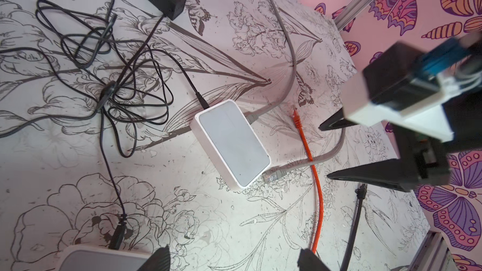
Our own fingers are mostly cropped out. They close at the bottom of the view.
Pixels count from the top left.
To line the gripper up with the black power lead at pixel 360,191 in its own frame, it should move 269 millimetres to the right and 143 millimetres down.
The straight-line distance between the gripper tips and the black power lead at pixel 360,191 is 389 millimetres.
